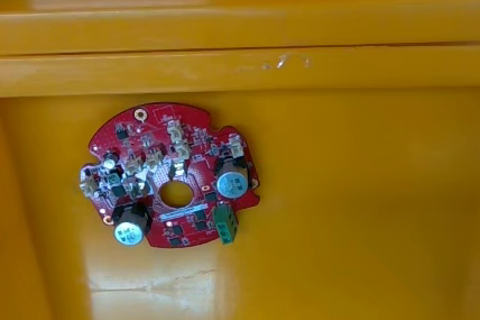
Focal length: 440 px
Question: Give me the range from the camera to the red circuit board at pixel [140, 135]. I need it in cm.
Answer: 22.4 cm.

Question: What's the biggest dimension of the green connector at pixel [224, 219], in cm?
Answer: 2.1 cm.

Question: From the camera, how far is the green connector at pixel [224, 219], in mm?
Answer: 238 mm.

